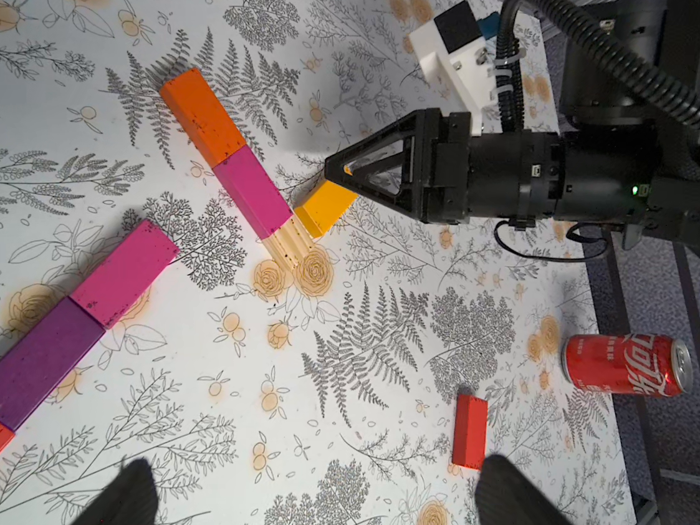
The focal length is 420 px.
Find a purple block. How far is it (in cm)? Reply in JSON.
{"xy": [12, 388], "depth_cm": 20.9}
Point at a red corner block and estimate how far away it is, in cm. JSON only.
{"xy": [470, 406], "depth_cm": 40.6}
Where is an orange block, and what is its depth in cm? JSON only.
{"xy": [187, 95], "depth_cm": 28.8}
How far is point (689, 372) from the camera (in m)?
0.47
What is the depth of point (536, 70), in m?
0.63
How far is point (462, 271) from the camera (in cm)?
45.4
